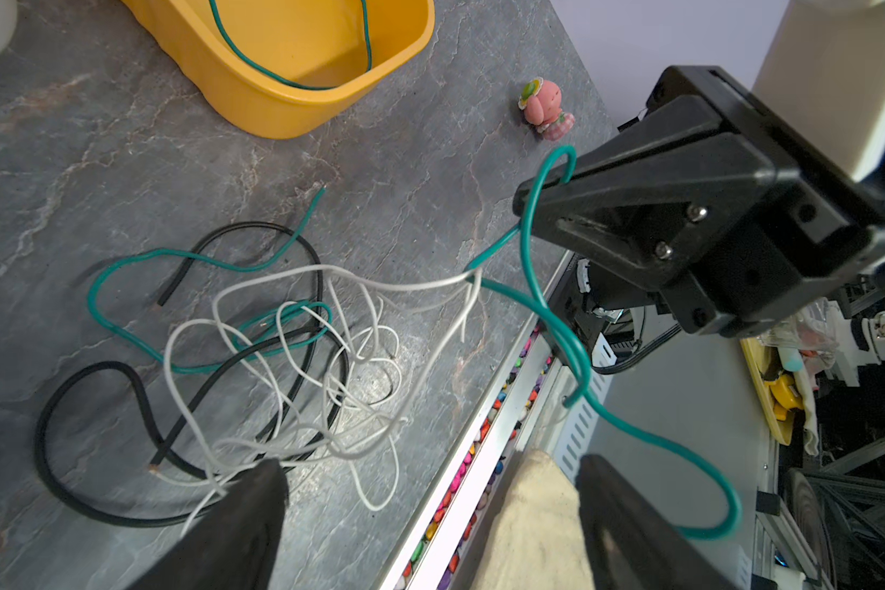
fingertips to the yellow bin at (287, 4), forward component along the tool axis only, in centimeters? 24.5 centimeters
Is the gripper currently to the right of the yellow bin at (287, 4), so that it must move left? yes
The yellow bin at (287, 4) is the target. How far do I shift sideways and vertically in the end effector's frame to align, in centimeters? left by 9.2 centimeters, up by 13.2 centimeters
